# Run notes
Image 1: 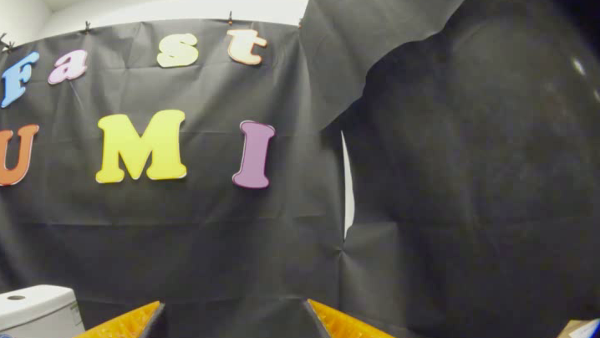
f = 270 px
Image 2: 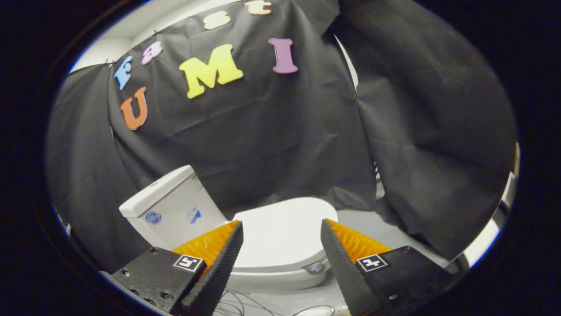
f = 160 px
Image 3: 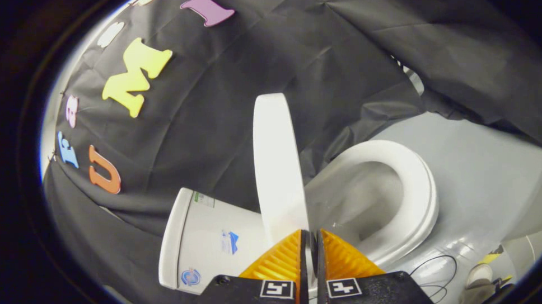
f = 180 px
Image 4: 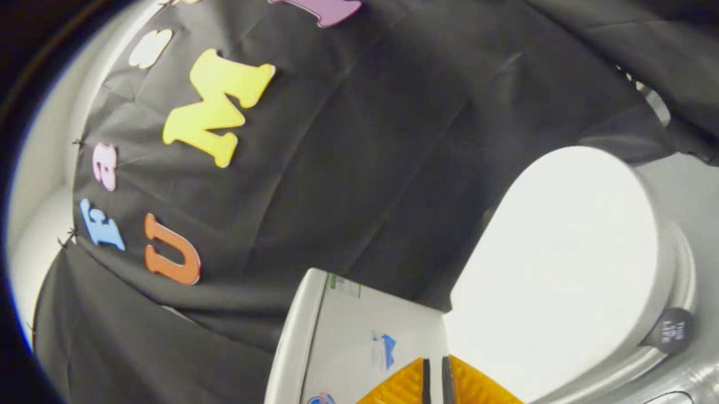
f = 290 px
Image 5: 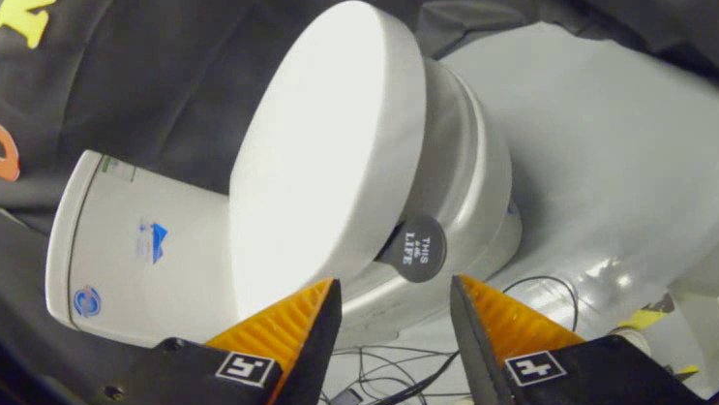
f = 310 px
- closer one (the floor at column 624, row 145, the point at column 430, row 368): floor at column 624, row 145
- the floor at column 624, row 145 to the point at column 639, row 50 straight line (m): 0.28
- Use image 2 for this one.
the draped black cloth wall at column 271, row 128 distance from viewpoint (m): 1.06
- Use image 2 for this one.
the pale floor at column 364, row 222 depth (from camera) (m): 0.82
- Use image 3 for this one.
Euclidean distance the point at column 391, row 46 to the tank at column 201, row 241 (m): 1.04
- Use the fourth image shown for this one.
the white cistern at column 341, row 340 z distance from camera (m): 0.42
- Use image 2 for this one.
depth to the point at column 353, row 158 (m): 1.06
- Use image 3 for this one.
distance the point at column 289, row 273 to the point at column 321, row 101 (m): 1.02
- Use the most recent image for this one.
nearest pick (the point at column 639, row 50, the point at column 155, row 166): point at column 639, row 50
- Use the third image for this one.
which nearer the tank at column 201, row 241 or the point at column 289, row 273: point at column 289, row 273
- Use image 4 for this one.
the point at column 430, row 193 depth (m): 1.02
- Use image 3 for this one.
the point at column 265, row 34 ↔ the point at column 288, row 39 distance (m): 0.12
